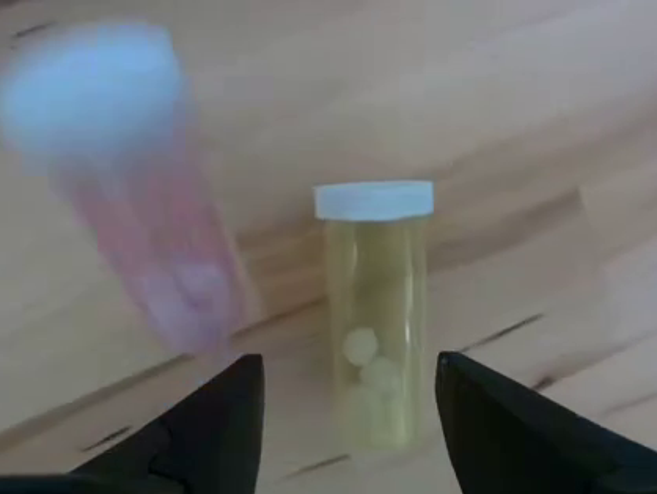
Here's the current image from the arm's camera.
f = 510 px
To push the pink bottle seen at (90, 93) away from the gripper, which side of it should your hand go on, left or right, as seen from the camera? right
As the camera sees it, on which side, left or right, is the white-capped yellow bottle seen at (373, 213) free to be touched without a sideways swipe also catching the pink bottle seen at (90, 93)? right
